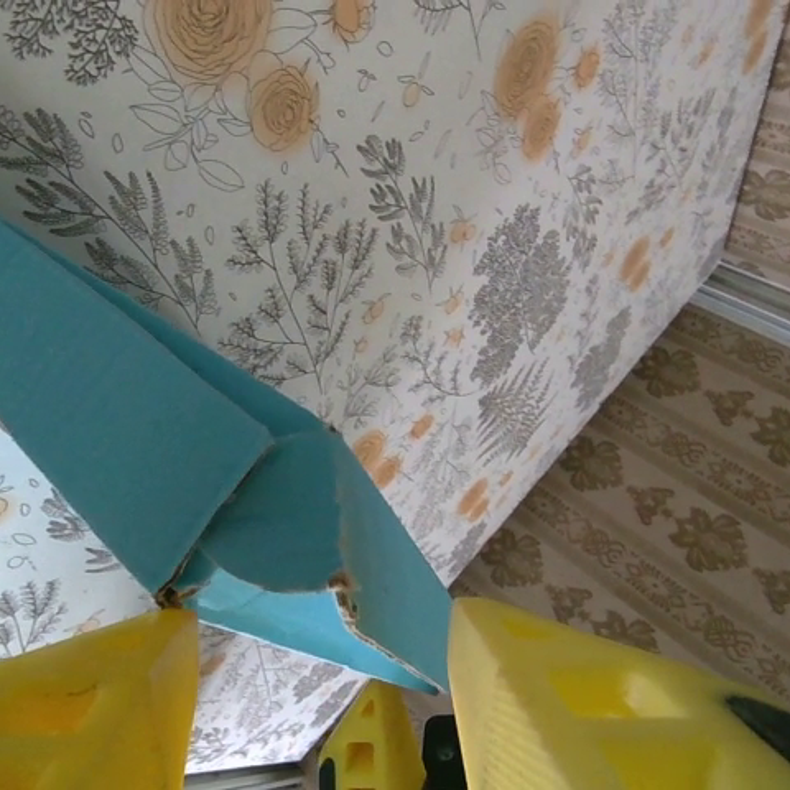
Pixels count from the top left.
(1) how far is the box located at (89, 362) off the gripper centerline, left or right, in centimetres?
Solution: 3.9 centimetres to the left, approximately.
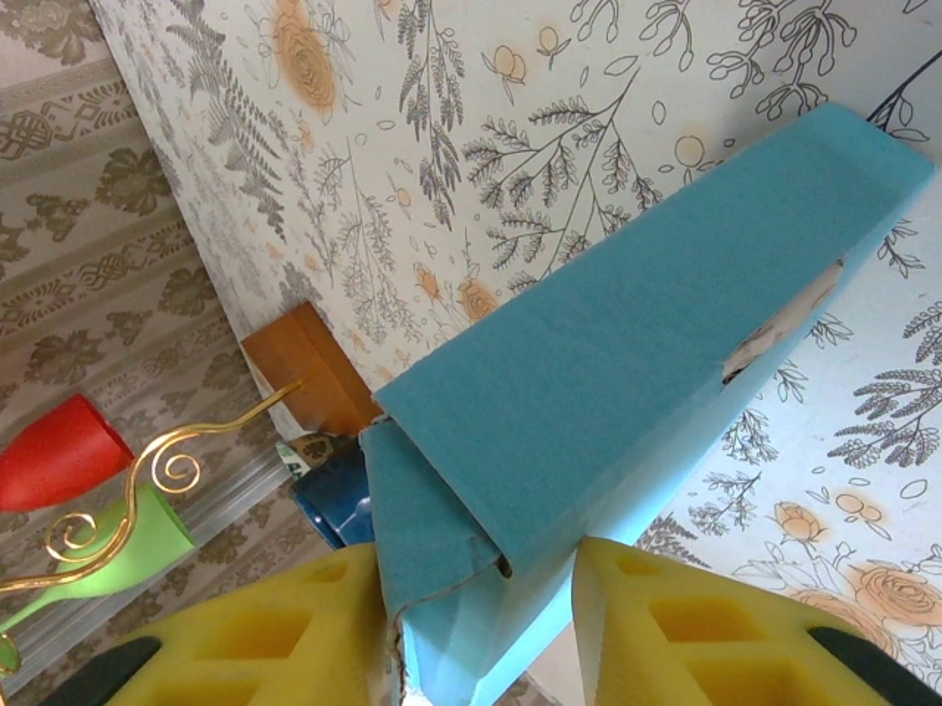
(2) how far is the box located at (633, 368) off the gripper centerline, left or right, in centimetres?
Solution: 2.3 centimetres to the right, approximately.
